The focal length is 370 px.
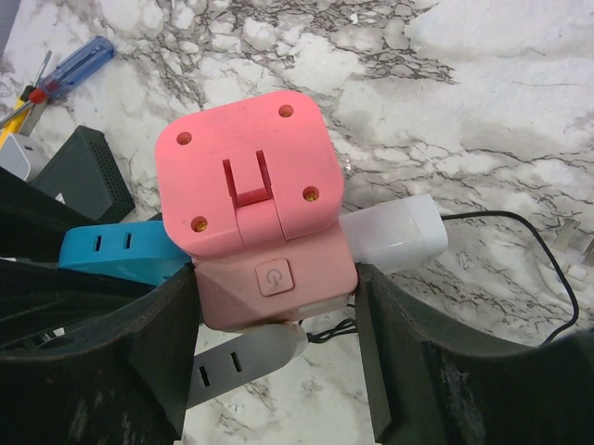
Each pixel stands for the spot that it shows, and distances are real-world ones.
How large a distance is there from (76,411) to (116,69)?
15.88 inches

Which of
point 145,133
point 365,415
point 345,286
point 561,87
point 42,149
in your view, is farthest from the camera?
point 42,149

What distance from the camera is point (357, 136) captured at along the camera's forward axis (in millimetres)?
263

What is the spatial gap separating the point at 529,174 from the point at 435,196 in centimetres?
5.5

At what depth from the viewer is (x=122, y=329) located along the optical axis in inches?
3.26

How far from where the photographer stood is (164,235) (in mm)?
145

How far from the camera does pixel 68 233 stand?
14.8 cm

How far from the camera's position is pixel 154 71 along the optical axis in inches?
13.98

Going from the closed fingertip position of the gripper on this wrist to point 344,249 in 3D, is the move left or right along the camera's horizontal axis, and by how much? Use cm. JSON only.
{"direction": "right", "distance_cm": 2.2}

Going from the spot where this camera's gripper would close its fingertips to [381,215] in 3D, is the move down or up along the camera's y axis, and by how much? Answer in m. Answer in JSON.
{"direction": "up", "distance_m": 0.023}

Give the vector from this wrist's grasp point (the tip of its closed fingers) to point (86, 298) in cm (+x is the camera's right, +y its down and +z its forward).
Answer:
(-8.3, 1.1, 0.0)

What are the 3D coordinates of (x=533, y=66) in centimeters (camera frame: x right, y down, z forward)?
(14.2, -9.7, 21.9)

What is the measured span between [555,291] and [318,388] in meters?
0.166

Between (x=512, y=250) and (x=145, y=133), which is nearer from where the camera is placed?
(x=512, y=250)

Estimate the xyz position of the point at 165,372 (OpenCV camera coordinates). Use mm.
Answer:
(-37, 41, 100)

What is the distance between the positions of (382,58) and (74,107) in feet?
1.137

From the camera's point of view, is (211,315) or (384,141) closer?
(211,315)

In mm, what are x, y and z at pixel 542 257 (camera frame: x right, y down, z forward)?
(142, 19, 210)

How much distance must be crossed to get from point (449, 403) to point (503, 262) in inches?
7.30

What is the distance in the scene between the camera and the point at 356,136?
0.263m

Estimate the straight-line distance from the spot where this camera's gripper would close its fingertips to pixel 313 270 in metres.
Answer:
0.019

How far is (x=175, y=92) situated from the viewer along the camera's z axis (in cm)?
34.1

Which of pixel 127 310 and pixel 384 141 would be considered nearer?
pixel 127 310

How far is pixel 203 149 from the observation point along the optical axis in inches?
5.25

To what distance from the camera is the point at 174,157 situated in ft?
0.436

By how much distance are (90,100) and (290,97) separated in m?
0.352

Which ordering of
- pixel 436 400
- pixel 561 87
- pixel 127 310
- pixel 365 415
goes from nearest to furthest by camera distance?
pixel 436 400, pixel 127 310, pixel 561 87, pixel 365 415
